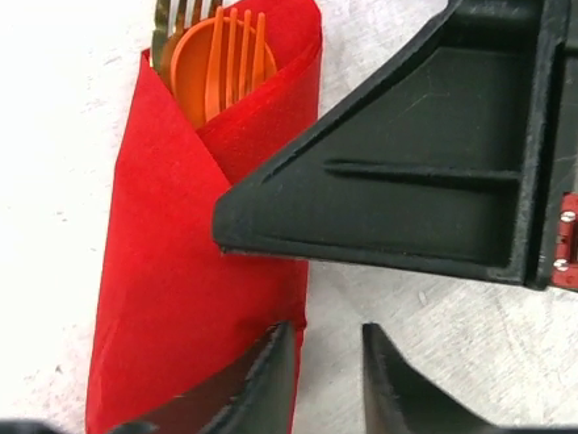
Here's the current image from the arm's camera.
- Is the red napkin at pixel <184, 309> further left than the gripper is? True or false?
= true
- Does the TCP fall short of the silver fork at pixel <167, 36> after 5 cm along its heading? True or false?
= true
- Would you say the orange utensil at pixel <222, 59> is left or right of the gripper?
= left
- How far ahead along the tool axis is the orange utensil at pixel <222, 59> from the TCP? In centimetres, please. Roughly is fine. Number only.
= 10
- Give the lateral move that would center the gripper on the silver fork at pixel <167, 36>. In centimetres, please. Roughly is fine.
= 6 to the left
